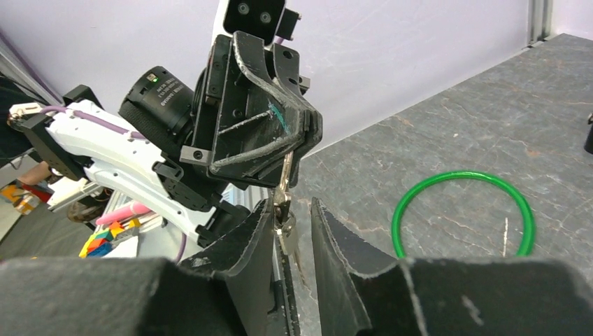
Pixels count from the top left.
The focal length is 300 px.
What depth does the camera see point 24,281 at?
33 millimeters
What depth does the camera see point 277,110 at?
150 millimeters
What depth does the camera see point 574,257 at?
356 millimeters
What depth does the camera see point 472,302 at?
31 millimeters
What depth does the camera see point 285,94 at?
153 millimeters
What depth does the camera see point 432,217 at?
471 millimeters
